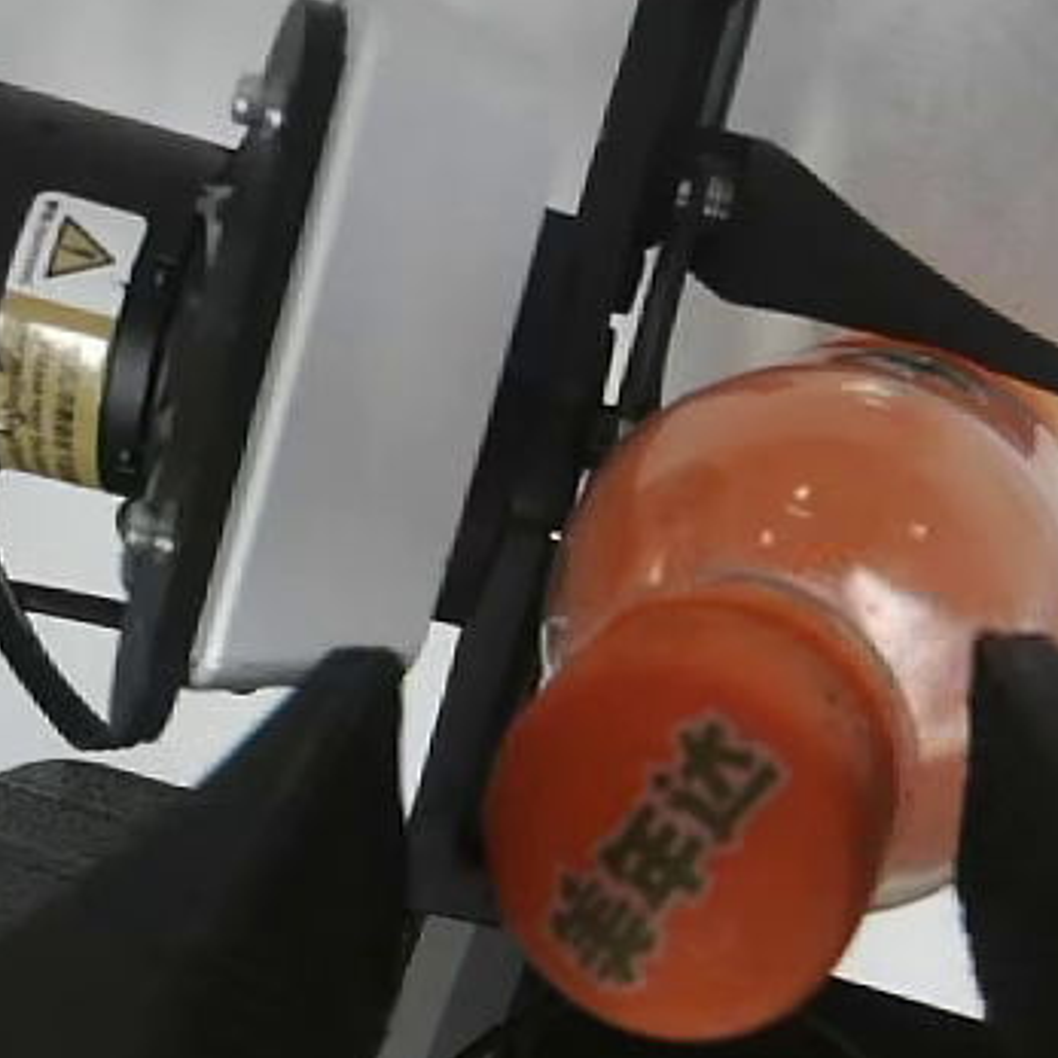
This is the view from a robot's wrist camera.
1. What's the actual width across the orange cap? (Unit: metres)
0.028
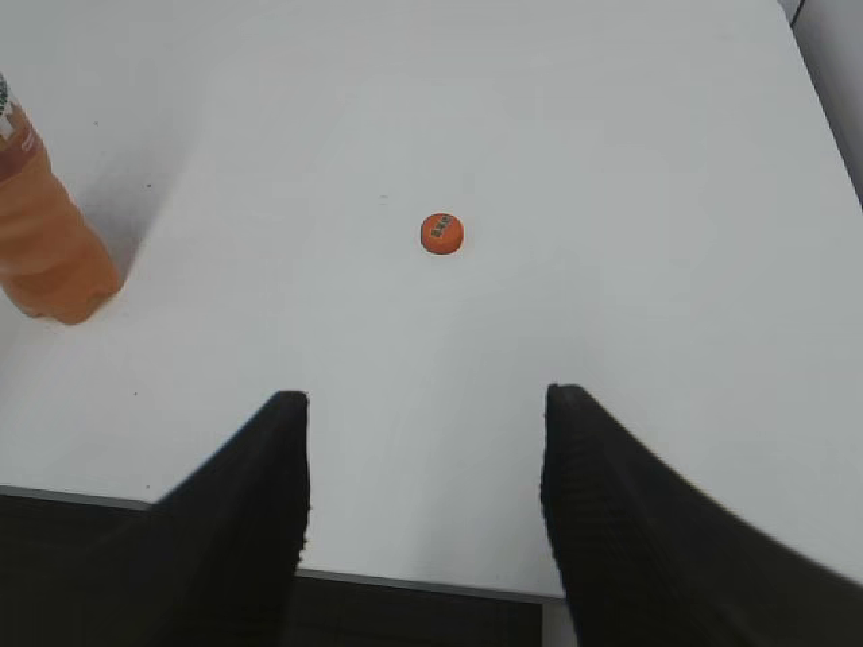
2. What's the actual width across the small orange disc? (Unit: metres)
0.028
